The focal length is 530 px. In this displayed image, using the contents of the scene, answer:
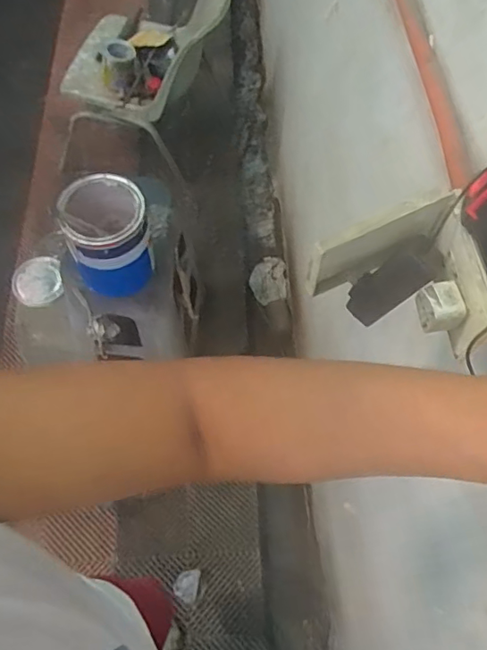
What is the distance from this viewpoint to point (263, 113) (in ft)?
7.79

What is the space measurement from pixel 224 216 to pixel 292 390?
160.3cm

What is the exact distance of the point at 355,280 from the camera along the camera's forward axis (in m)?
0.51

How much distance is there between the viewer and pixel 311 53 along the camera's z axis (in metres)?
1.27

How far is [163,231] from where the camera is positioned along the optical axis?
1.20 m

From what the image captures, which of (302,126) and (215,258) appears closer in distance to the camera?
(302,126)

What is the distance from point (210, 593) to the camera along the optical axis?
56.12 inches

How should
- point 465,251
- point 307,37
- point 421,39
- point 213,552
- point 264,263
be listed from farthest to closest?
point 264,263
point 213,552
point 307,37
point 421,39
point 465,251

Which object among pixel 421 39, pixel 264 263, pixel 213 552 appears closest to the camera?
pixel 421 39

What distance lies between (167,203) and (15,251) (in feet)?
2.54

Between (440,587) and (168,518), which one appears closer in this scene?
(440,587)

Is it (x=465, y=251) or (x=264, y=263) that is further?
(x=264, y=263)

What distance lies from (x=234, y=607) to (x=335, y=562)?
0.37 meters

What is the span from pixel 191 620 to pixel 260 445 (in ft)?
4.10

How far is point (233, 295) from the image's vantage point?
190.5 centimetres

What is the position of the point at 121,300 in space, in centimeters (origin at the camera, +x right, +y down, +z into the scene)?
(-26.8, -5.4, 116.0)

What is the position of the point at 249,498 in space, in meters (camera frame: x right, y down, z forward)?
(0.018, 0.497, 1.516)

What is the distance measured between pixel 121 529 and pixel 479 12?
139.4cm

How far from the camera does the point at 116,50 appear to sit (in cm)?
169.0

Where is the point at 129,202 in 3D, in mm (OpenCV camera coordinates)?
(-234, -251, 1081)

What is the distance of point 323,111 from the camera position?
1.42 meters

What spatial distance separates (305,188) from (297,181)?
6.2 cm

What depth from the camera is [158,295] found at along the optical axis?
118.0cm
